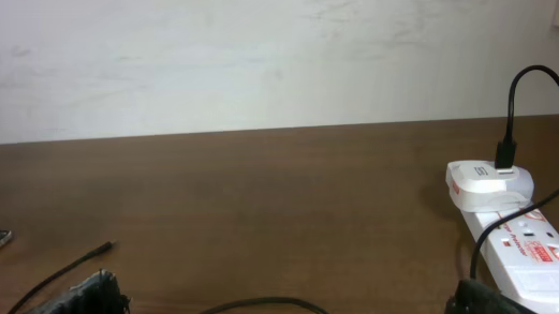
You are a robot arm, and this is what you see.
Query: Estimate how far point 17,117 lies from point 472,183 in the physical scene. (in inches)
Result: In the real scene, point 472,183 and point 17,117 are separated by 31.3 inches, point to point.
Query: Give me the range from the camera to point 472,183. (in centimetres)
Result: In camera coordinates, point 472,183 has a depth of 32.6 centimetres.
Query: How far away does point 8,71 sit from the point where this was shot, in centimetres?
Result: Relative to the camera, point 8,71 sits at a depth of 64.8 centimetres.
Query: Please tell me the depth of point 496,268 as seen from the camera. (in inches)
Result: Point 496,268 is at a depth of 11.1 inches.
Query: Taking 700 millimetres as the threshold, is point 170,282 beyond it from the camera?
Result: No
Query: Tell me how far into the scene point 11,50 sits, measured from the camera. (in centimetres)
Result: Point 11,50 has a depth from the camera of 63.0 centimetres.
